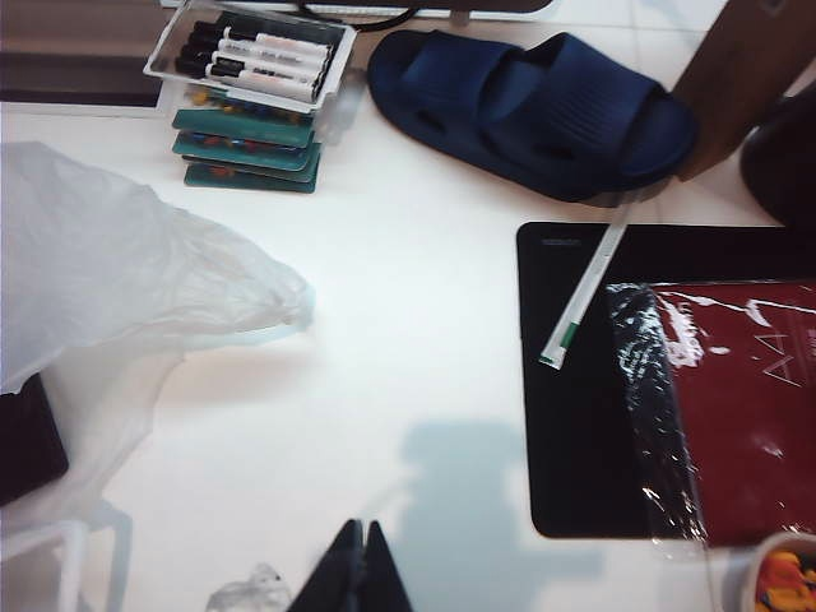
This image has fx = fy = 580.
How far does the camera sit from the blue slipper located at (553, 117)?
50.4 cm
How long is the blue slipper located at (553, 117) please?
32.5 cm
